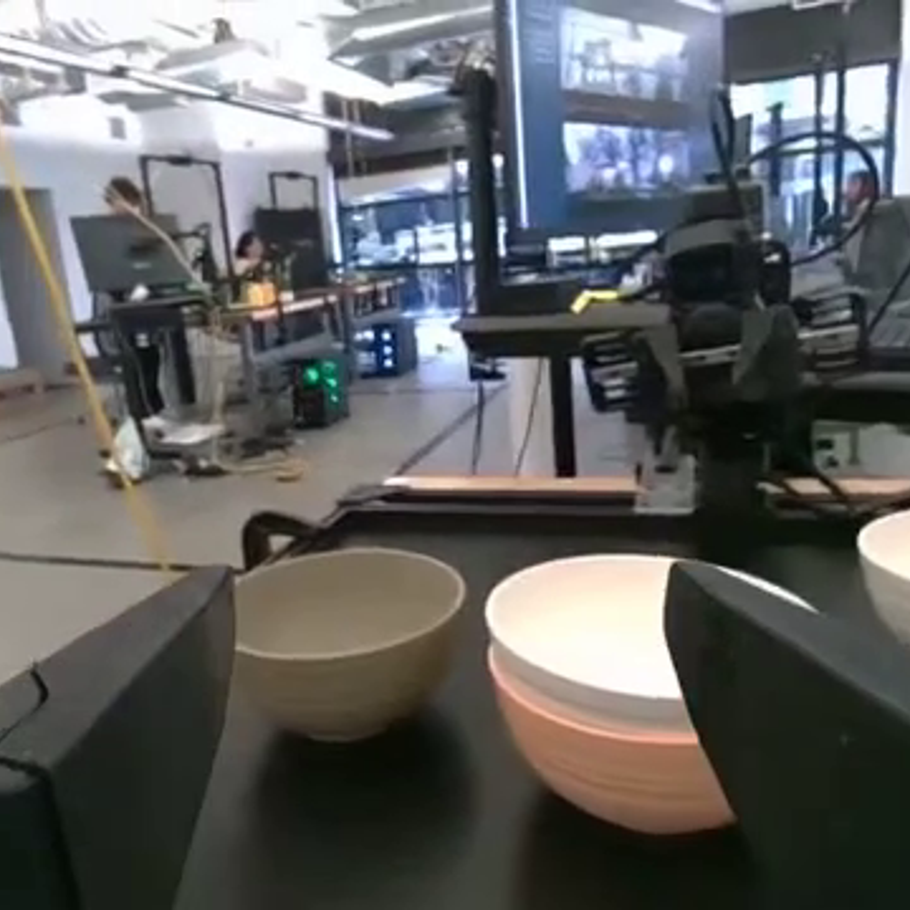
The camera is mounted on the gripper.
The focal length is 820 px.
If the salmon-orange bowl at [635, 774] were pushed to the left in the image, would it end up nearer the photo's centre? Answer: yes
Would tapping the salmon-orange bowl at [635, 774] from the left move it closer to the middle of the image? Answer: no
